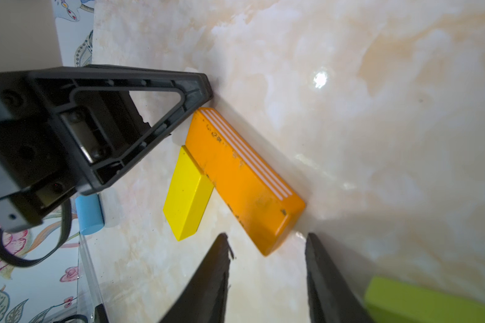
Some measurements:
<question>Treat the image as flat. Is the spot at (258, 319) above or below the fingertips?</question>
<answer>The spot at (258, 319) appears below the fingertips in the image.</answer>
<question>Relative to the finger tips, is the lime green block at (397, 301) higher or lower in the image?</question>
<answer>In the image, the lime green block at (397, 301) appears lower than the finger tips.</answer>
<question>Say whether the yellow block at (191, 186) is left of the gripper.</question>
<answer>Yes</answer>
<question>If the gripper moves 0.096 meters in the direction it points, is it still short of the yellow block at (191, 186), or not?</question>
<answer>No</answer>
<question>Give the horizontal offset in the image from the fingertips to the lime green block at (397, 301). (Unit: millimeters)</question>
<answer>The side-to-side move that centers the gripper on the lime green block at (397, 301) is 41 millimeters to the right.</answer>
